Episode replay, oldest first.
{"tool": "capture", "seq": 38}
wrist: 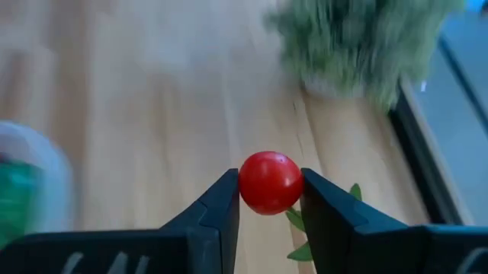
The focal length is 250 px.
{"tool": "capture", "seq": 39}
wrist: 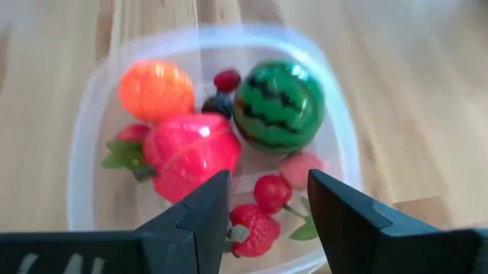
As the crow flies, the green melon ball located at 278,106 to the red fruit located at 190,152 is 5.5 cm.
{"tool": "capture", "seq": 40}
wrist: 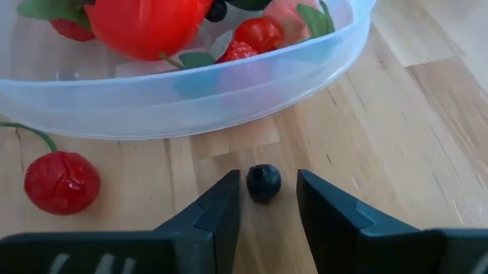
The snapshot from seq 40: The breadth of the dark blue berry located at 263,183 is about 1.5 cm.
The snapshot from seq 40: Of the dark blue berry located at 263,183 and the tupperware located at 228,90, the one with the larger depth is the dark blue berry.
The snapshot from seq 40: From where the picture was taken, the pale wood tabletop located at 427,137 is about 13.1 cm away.
